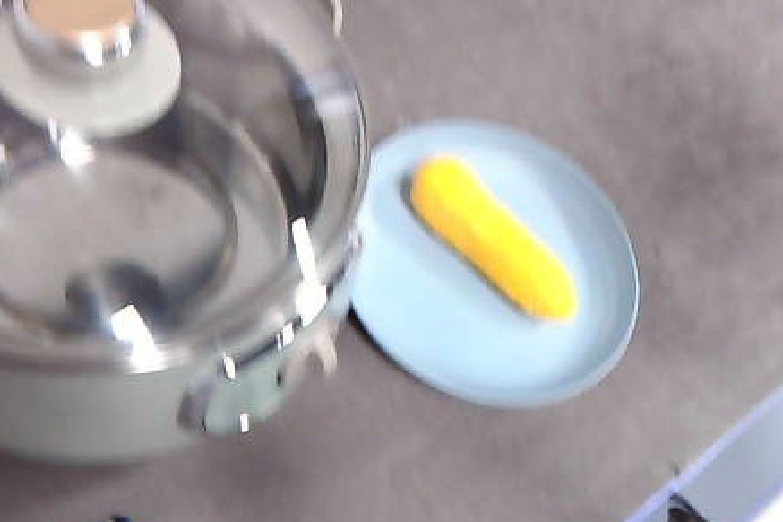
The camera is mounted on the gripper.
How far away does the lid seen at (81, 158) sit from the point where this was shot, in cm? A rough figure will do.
Roughly 45cm.
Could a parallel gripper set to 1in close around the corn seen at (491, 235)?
No.
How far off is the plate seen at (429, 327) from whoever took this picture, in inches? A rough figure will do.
Roughly 20in.
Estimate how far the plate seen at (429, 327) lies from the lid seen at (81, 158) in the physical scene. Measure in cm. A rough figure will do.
Roughly 22cm.
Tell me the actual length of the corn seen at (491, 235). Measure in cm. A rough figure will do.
Roughly 14cm.
